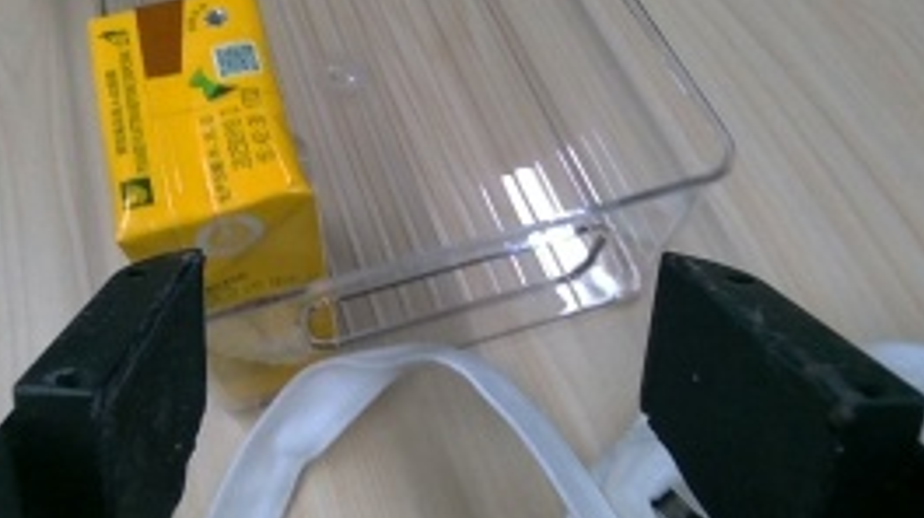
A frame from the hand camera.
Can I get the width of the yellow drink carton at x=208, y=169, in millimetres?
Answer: Best guess: 37 mm.
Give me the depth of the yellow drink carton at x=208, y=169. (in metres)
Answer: That's 0.157 m.
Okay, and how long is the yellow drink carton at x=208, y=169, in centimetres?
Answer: Probably 7.3 cm.
